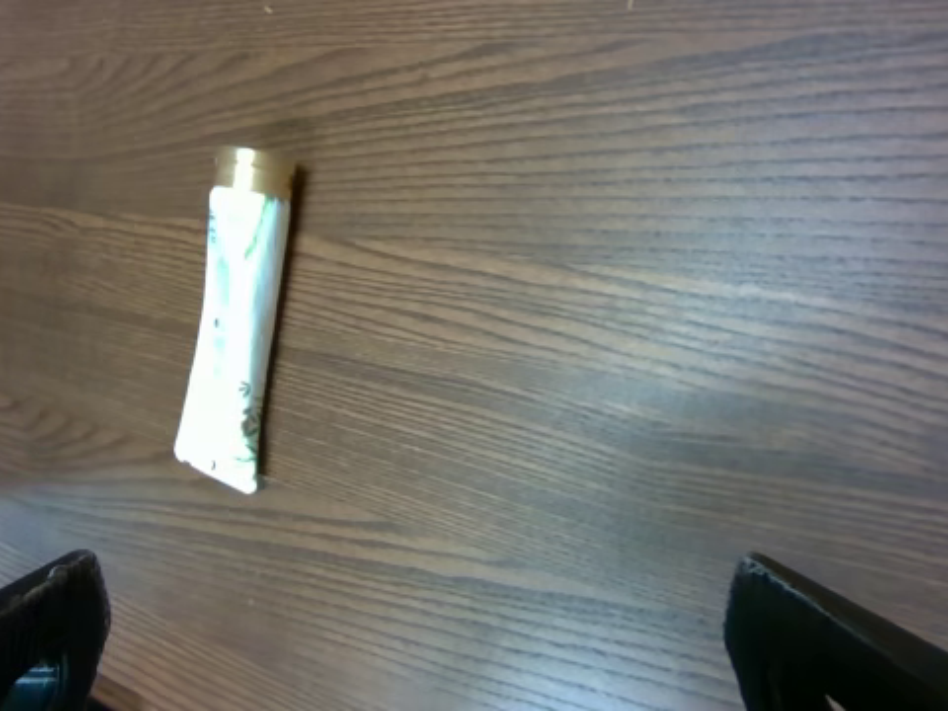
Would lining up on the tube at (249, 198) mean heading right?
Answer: no
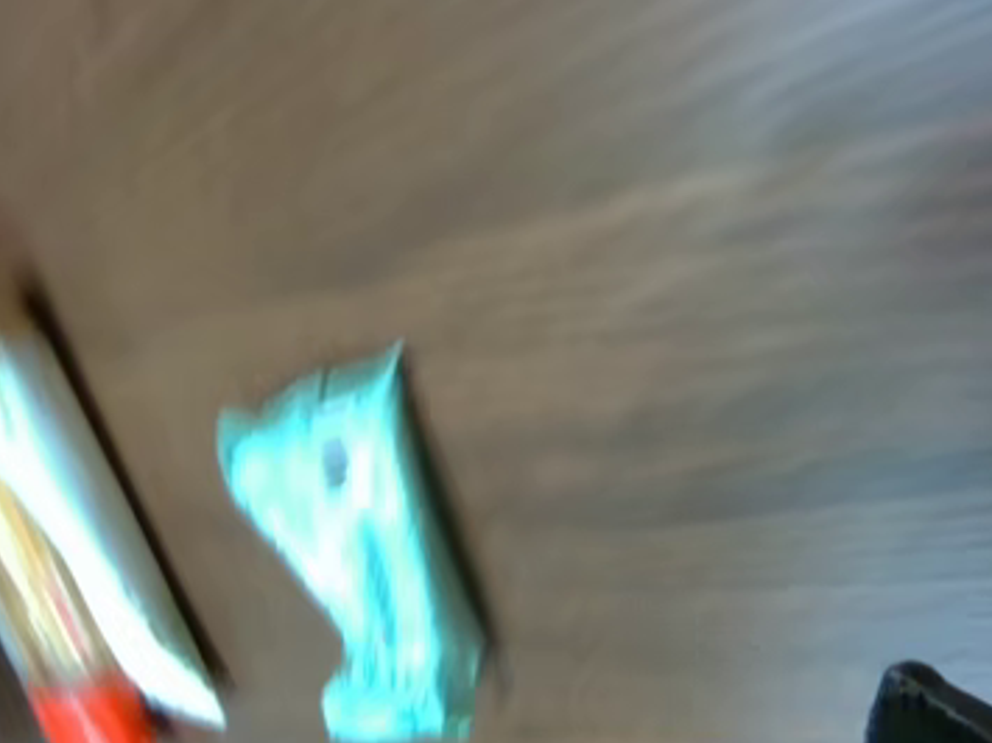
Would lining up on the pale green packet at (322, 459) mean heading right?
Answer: no
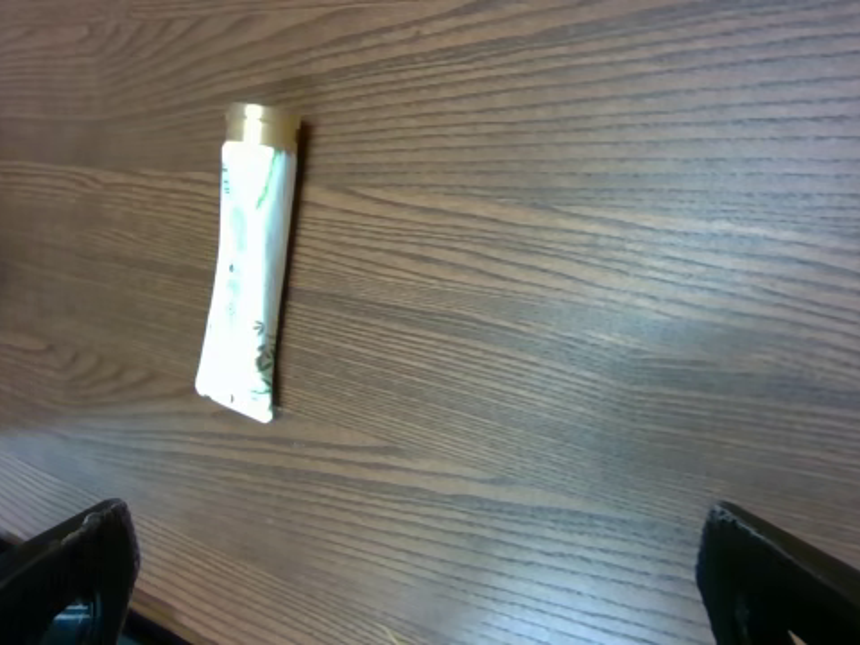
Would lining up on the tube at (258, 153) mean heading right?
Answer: no
